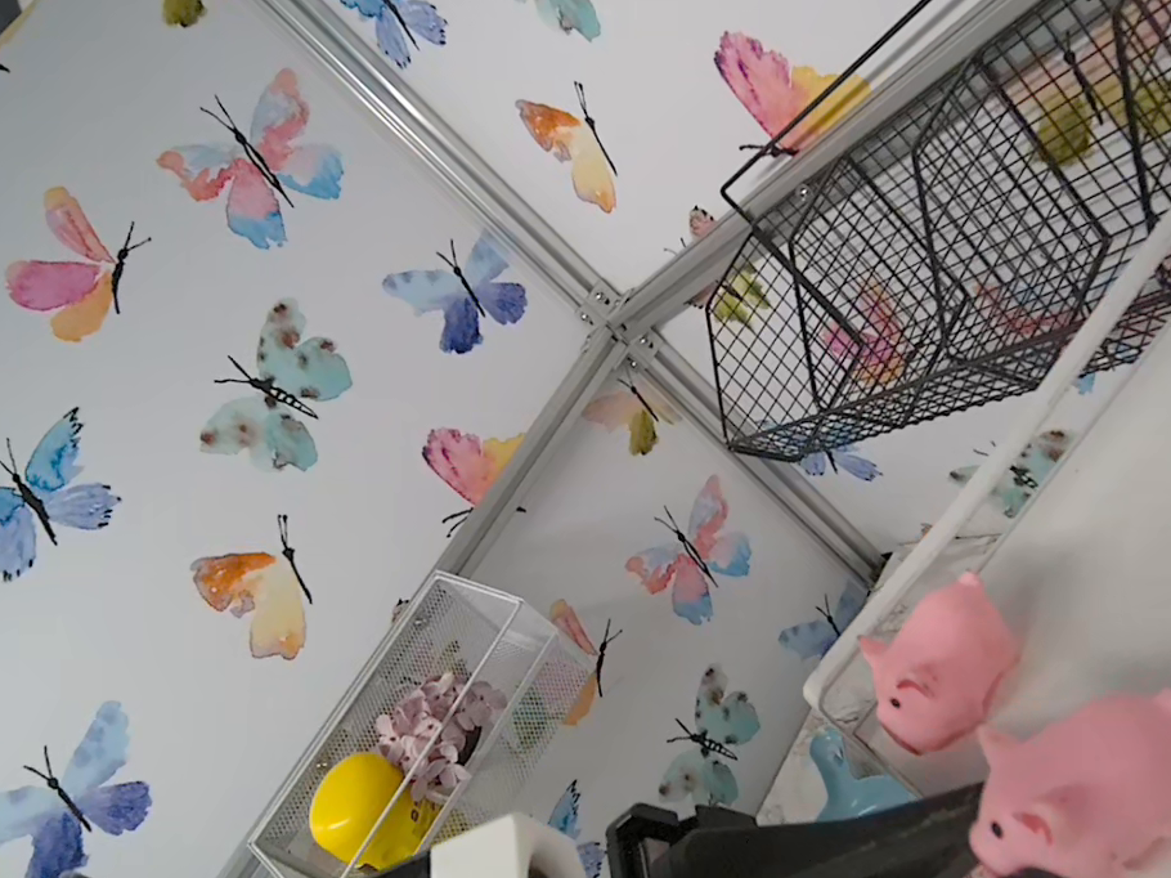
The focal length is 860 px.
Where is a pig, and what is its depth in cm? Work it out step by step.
Pixel: (941, 671)
Endpoints: (876, 708), (1008, 628)
Size in the image = √((1008 − 876)² + (708 − 628)²) = 154 px
Real size ≈ 4.2 cm
Depth = focal length × real size / size in the image = 860 × 4.2 / 154 = 23.5 cm
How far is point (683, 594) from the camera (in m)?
0.95
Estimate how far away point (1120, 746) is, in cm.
17.8
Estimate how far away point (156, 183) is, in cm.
76.0
